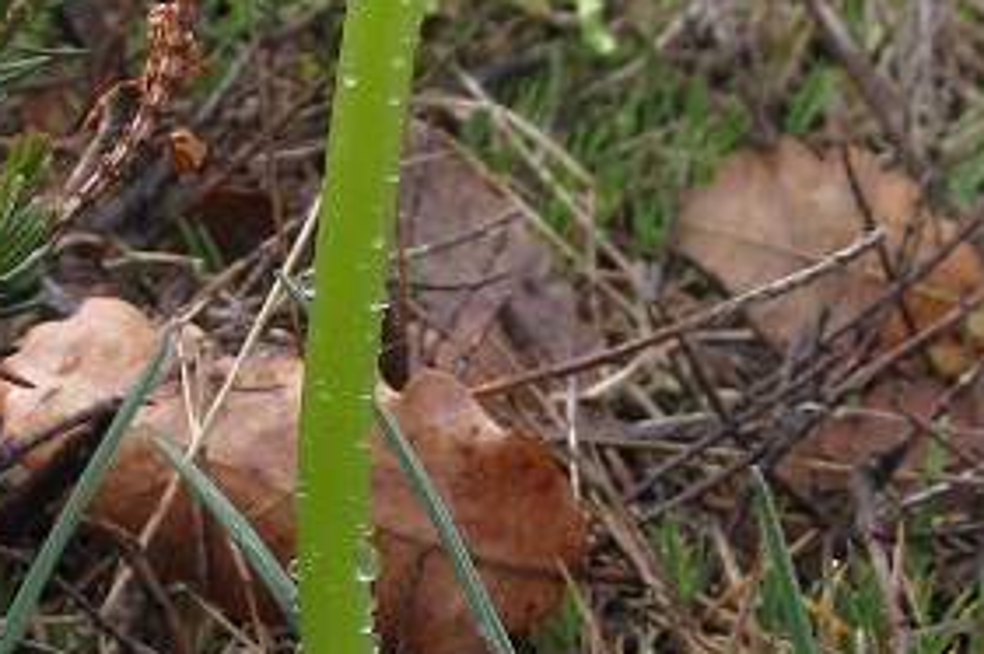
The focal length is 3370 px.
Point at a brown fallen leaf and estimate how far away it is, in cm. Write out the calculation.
Position in the image: (260, 473)
Endpoints: (1, 375), (576, 564)
Size in pixels = sqrt((576 - 1)^2 + (564 - 375)^2) = 605 px
Real size ≈ 4.8 cm
Depth = focal length * real size / size in pixels = 3370 * 4.8 / 605 = 26.7 cm
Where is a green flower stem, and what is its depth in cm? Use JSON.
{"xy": [393, 36], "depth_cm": 20.0}
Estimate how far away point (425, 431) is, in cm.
26.5
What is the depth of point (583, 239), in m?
0.32
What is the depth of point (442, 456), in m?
0.26
